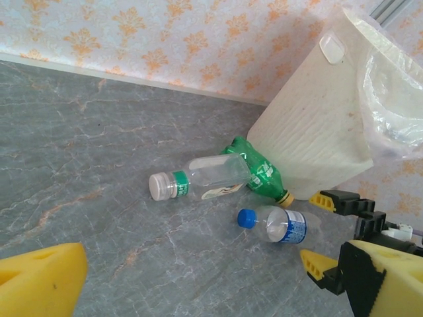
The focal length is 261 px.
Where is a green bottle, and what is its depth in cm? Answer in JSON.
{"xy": [257, 174], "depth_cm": 47.4}
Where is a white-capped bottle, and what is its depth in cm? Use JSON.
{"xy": [198, 180], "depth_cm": 39.7}
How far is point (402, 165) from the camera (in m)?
0.62
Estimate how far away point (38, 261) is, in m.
0.08
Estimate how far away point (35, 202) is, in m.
0.31
